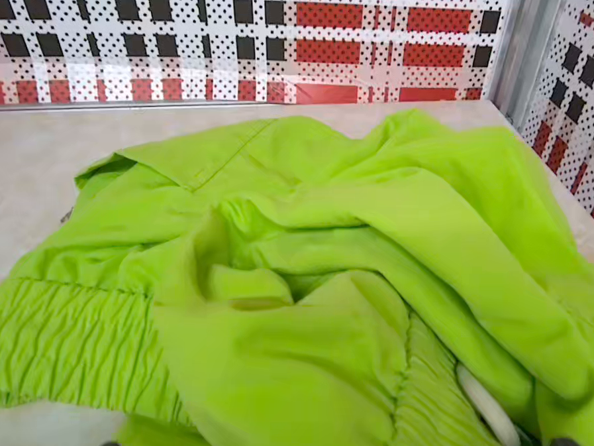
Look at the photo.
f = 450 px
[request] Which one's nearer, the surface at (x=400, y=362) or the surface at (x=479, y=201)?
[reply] The surface at (x=400, y=362).
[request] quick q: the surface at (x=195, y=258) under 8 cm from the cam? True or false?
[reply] False.
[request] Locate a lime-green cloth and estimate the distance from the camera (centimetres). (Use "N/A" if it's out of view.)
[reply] (x=318, y=254), 17.0 cm
